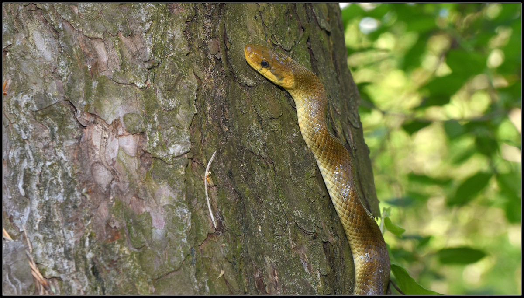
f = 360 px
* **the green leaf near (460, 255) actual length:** 53 mm.
